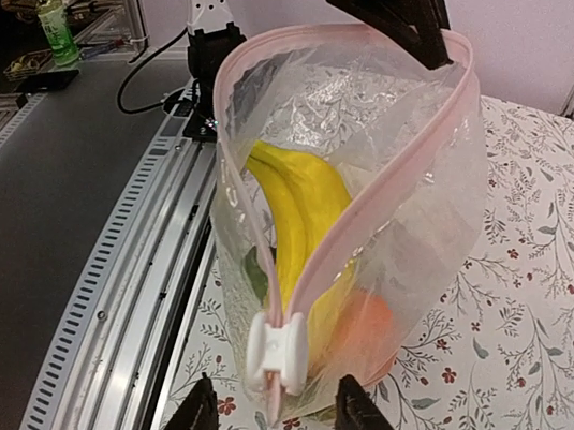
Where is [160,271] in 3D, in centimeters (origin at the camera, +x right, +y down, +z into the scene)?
(-14.6, 6.7, 40.4)

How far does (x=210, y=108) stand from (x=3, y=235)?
1.245 feet

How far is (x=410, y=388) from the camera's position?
0.33 metres

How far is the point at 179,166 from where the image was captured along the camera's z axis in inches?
19.97

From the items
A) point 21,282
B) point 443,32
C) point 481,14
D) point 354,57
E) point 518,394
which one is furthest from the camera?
point 481,14

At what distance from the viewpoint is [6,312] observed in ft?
1.16

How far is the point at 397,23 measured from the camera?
6.69 inches

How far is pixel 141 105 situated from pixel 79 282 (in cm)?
35.7

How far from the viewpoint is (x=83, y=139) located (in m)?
0.55

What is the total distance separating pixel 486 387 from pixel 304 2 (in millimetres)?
700

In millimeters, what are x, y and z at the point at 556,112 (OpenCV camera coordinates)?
(658, -243, 700)

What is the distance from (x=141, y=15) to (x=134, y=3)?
0.03m

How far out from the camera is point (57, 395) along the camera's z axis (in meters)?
0.30

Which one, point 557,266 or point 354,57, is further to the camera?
point 557,266

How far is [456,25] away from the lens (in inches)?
24.03

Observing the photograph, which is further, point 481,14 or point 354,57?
point 481,14

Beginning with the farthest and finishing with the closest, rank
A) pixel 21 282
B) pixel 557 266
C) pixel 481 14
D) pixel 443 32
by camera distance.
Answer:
pixel 481 14, pixel 557 266, pixel 21 282, pixel 443 32

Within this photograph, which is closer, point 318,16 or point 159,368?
point 159,368

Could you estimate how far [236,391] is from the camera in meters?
0.32

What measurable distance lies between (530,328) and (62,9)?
3.413 feet

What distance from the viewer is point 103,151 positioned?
529mm

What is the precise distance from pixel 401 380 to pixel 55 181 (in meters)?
0.55

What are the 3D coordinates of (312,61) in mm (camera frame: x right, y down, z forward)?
(15, -88, 198)
